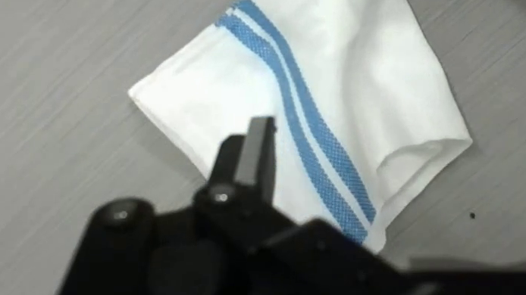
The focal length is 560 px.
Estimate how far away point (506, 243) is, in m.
0.35
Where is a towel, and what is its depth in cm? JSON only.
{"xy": [314, 57], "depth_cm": 27.6}
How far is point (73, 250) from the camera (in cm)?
35.6
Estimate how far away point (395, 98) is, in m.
0.30
